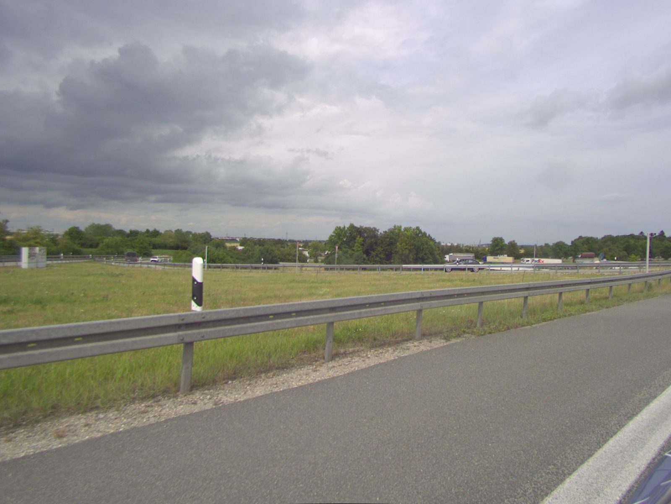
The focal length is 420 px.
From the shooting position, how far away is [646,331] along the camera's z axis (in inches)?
301

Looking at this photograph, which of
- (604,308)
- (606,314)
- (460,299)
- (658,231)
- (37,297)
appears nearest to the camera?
(460,299)

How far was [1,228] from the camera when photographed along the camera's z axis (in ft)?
208

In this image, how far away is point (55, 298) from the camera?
12.4m

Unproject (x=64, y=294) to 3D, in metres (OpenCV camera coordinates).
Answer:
(-8.24, 1.24, 12.85)

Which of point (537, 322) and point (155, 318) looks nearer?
point (537, 322)

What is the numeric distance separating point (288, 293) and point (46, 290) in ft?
27.3

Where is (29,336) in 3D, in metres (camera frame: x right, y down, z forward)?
(-5.47, 1.45, 7.58)

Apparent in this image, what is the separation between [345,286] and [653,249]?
17528 millimetres

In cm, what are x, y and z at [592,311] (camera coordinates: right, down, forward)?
(658, 145, 1054)

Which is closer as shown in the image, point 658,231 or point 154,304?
point 154,304

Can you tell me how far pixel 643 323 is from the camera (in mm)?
8541

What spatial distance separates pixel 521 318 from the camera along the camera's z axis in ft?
27.7

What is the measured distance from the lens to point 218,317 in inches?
367

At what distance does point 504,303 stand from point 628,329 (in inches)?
113

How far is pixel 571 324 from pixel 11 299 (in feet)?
46.6

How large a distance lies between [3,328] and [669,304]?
647 inches

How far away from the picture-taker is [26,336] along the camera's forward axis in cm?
749

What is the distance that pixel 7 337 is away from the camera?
7.52 meters

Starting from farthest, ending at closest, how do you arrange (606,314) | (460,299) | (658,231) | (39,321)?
(658,231) > (606,314) > (39,321) > (460,299)

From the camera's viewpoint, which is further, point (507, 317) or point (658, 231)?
point (658, 231)

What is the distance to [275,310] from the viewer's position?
433 inches

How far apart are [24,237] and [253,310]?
86.1 metres
